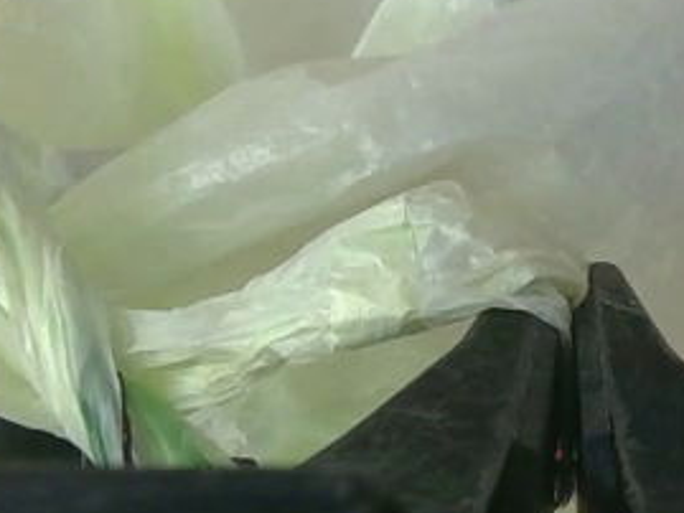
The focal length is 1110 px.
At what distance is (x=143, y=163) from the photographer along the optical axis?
16.3 cm

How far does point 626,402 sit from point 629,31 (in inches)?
3.34

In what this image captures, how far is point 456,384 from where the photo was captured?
0.098 metres

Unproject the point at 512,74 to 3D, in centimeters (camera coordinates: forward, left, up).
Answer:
(15.7, -2.4, 2.6)

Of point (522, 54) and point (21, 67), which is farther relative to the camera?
point (21, 67)

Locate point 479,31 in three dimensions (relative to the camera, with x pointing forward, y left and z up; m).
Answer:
(0.161, -0.020, 0.033)

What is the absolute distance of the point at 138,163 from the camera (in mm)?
163

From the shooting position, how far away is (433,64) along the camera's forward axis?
15.7 centimetres

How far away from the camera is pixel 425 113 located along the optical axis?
0.155 metres

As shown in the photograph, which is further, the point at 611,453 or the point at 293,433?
the point at 293,433

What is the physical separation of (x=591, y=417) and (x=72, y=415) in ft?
0.252

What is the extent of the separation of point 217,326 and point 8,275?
2.7 cm

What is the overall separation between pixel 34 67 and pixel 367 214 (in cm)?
7.1

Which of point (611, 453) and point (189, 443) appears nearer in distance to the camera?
point (611, 453)

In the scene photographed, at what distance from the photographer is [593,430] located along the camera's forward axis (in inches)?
3.46

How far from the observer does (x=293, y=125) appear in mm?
157

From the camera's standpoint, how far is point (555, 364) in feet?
0.349

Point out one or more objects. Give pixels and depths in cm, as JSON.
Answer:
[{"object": "bag", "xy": [357, 273], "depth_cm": 13.6}]
